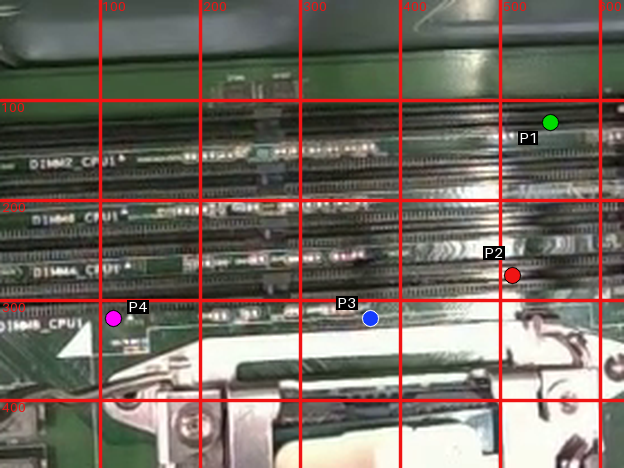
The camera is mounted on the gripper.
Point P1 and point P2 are 3.0 cm apart.
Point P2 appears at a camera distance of 17.9 cm.
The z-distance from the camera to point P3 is 17.4 cm.
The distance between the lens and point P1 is 17.9 cm.
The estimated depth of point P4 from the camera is 16.7 cm.
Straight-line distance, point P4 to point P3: 4.9 cm.
